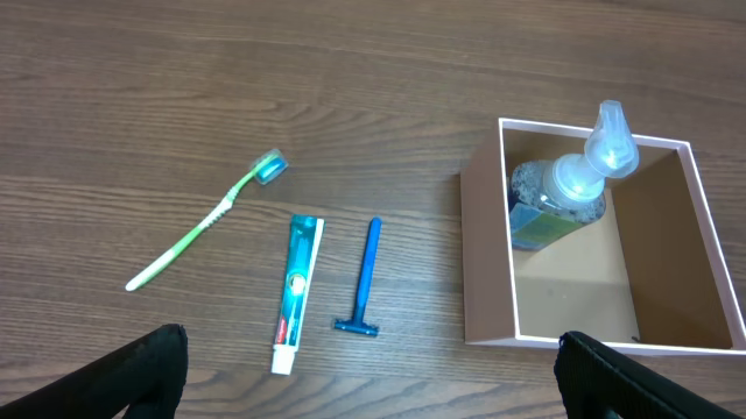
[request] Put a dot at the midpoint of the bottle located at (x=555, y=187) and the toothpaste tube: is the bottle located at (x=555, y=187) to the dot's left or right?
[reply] right
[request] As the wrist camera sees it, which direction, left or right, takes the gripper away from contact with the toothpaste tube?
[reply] right
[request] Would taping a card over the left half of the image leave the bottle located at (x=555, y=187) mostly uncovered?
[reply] yes
